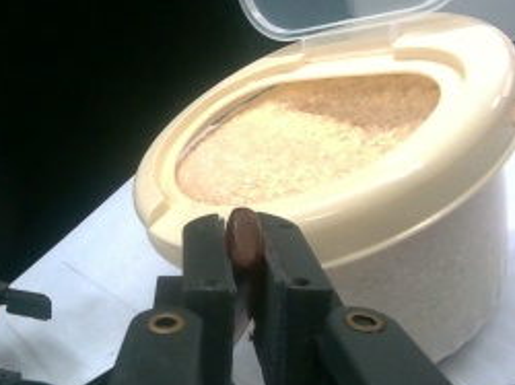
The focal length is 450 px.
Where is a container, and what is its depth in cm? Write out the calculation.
Pixel: (363, 128)
Opposite edges: (217, 85), (503, 190)
Size in the image = sqrt((503 - 217)**2 + (190 - 85)**2) = 305 px
True size ~ 18.5 cm
Depth = focal length * true size / size in the image = 450 * 18.5 / 305 = 27.3 cm
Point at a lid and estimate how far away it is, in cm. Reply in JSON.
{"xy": [295, 7], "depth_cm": 28.4}
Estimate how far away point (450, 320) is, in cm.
21.6
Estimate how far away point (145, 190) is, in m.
0.243
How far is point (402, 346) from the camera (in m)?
0.065
